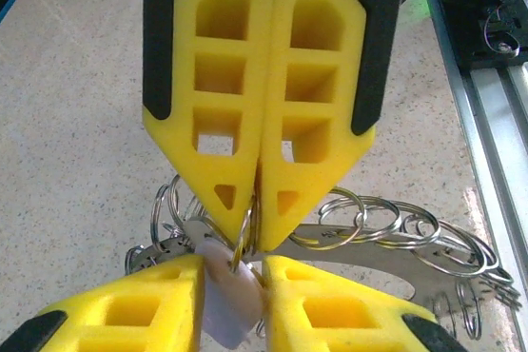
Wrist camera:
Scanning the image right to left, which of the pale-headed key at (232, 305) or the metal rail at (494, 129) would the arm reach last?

the pale-headed key

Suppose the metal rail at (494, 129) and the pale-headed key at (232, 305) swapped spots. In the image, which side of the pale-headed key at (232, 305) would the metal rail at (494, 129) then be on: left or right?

left

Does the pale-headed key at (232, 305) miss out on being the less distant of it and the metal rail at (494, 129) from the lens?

no

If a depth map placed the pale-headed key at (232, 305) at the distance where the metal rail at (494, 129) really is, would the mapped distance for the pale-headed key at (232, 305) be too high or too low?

too high

